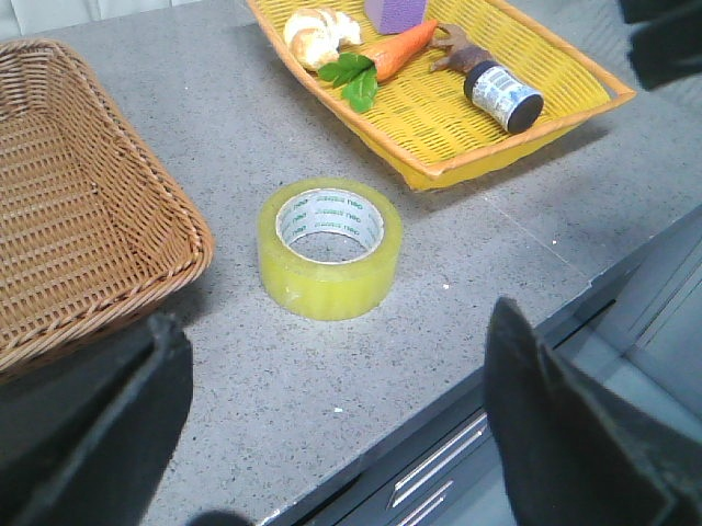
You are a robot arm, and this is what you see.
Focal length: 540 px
From the camera, how far is the surface at [63, 84]? Use a full sentence. The distance between the lens and the surface at [63, 84] is 495 millimetres.
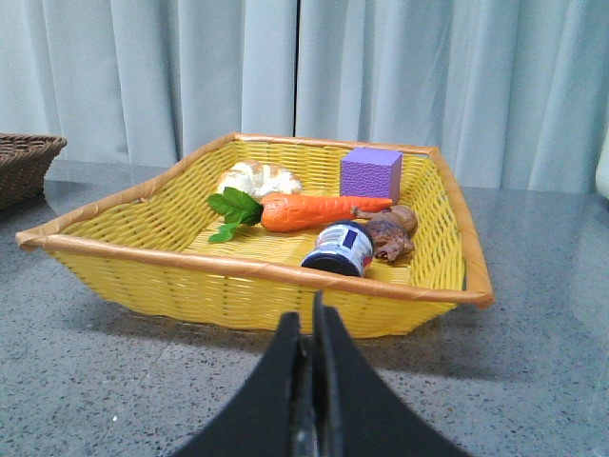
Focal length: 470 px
From the camera, how far is the surface at [30, 243]? Use a full sentence. The distance between the lens and the surface at [30, 243] is 291 millimetres.
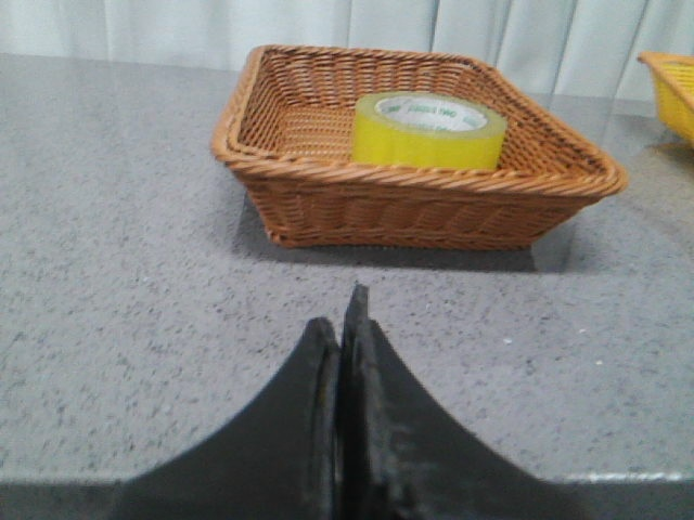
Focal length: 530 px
From the camera, how far is the surface at [136, 411]? Use a full sentence. The distance between the lens and the surface at [136, 411] is 212 millimetres.
